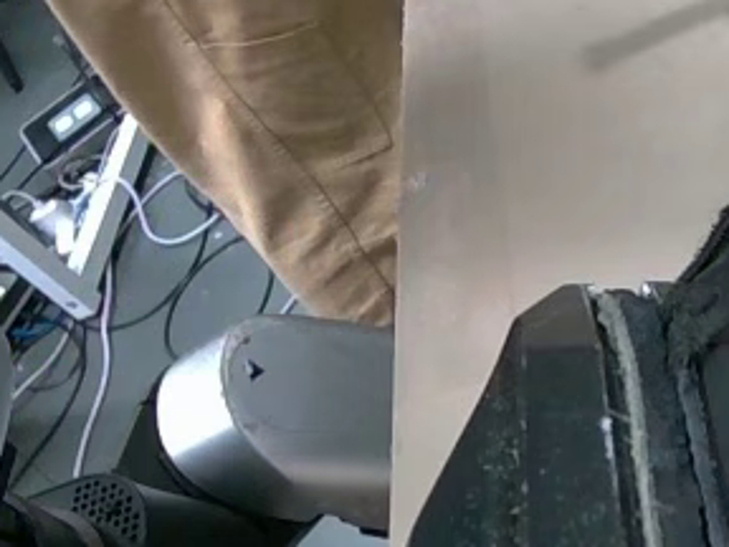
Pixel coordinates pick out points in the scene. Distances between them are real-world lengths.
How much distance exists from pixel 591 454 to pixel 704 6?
0.818ft

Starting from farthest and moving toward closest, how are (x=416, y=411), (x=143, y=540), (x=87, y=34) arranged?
(x=87, y=34), (x=143, y=540), (x=416, y=411)

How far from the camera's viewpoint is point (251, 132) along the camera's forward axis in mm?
865

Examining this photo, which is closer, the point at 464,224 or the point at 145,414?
the point at 464,224

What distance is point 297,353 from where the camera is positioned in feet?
1.549

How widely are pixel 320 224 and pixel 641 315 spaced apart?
0.858 m

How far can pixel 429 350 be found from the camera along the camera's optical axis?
253 mm

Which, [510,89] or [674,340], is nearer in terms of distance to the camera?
[674,340]

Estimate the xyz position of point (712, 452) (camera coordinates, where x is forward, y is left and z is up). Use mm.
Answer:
(65, -23, -12)

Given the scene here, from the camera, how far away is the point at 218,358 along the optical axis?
461mm

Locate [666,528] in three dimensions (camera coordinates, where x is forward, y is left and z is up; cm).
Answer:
(6.1, -1.9, -1.6)

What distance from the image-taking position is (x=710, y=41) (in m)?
0.273

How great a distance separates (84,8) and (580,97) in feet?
1.938

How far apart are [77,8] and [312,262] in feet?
0.999

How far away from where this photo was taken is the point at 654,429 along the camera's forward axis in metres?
0.067

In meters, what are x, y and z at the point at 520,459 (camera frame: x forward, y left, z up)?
(0.066, -0.010, -0.012)

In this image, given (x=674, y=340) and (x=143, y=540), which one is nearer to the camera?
(x=674, y=340)

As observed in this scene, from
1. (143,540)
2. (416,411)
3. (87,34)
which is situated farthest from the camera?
(87,34)

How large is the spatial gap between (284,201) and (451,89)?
61.5cm

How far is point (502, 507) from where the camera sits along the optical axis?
0.209 ft

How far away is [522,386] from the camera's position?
72 millimetres

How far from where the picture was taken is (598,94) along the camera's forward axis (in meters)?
0.282

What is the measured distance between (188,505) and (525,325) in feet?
1.181
